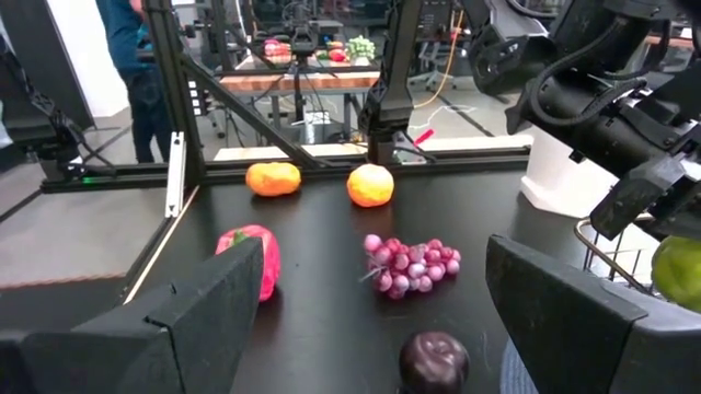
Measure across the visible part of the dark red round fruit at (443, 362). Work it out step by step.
True size ≈ 5.7 cm
Edges: (400, 362), (469, 362)
Size in pixels = 469 − 400 = 69 px
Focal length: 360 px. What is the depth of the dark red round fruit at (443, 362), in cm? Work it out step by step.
Depth = focal length × true size ÷ size in pixels = 360 × 5.7 ÷ 69 = 29.7 cm
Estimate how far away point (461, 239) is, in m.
0.506
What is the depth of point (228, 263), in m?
0.084
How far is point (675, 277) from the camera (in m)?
0.265
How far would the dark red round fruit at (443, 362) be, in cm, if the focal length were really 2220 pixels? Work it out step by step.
Depth = focal length × true size ÷ size in pixels = 2220 × 5.7 ÷ 69 = 183.4 cm
